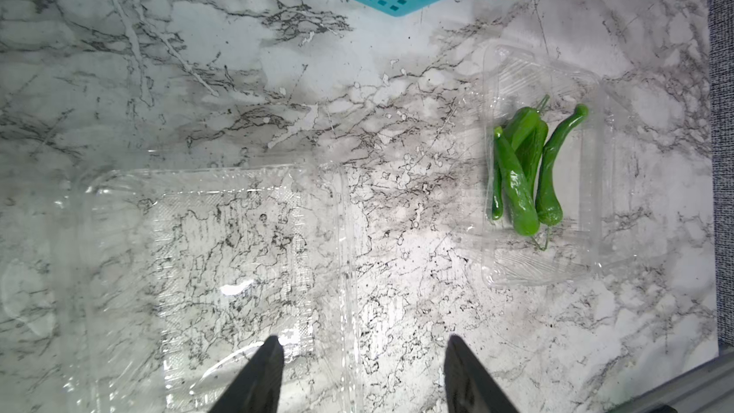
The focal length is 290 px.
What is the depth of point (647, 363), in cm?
36.3
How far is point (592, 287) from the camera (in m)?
0.327
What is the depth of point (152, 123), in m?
0.183
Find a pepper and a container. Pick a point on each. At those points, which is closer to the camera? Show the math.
Pepper: at (521, 205), depth ≈ 26.2 cm
Container: at (204, 260), depth ≈ 19.4 cm
Compare the depths: 19.4 < 26.2
Answer: container
